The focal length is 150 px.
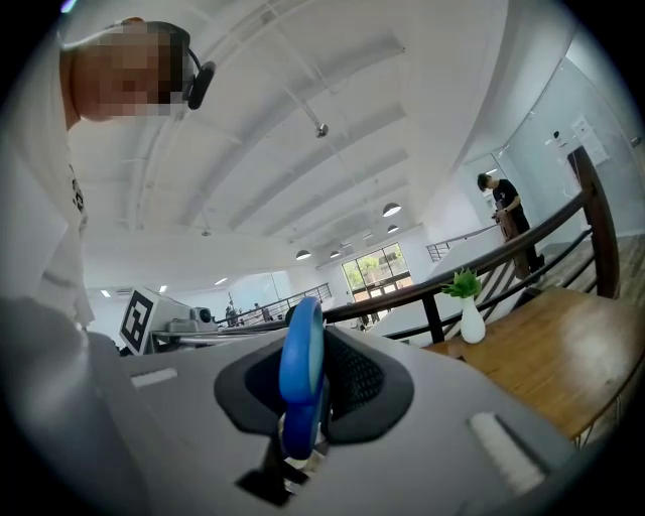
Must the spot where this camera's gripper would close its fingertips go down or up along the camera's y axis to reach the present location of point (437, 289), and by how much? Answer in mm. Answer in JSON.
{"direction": "down", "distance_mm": 119}

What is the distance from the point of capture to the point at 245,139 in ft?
6.930

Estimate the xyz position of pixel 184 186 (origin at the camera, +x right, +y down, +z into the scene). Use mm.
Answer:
(-2733, -1369, 2360)

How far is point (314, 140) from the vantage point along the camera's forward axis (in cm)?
272.4

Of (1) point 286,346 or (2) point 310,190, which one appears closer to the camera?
(1) point 286,346

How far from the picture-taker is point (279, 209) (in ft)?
15.094

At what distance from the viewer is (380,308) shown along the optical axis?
2.449 ft

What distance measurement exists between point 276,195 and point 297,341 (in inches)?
162.84

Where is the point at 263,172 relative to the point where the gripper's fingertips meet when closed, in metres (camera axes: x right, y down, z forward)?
(-1.249, -1.888, 2.990)

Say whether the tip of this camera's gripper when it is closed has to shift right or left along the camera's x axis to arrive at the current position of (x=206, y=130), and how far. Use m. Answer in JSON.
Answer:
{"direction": "left", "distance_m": 1.732}

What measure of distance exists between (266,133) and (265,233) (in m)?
3.877

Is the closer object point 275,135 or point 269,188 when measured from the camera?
point 275,135

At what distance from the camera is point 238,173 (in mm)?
2838

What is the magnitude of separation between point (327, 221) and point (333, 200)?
3.962ft

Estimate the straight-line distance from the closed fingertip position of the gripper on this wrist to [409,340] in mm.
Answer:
2440

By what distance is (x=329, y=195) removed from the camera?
460.5 centimetres

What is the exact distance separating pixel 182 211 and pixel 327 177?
3810mm

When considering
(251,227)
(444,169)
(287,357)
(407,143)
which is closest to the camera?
(287,357)

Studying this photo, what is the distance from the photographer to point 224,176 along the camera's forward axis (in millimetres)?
2458

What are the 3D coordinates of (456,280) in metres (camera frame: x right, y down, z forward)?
(0.535, 0.104, 0.477)

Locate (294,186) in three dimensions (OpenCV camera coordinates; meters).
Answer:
(-0.660, -1.807, 3.881)

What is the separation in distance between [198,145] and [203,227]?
8.481ft

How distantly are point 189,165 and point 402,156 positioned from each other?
5.098 meters

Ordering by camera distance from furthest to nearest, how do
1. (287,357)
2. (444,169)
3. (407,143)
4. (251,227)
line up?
(251,227) → (407,143) → (444,169) → (287,357)

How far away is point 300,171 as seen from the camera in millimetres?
3386

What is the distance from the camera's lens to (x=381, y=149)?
3327mm

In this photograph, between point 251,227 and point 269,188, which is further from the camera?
point 251,227
